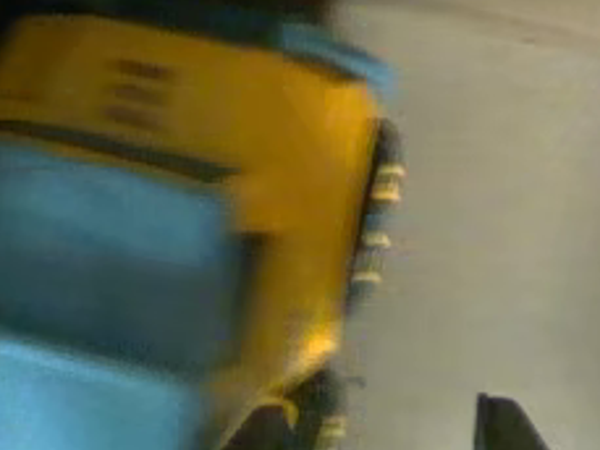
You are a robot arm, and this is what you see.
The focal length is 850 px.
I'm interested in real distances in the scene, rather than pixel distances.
How much is the distance from pixel [349, 346] to pixel [341, 228]?

1.8 inches.

How far away from the viewer does pixel [326, 134] sit?

4.6 inches.

what depth is pixel [475, 69] at

5.8 inches.

What's the camera's distance to pixel [349, 346]?

6.3 inches.

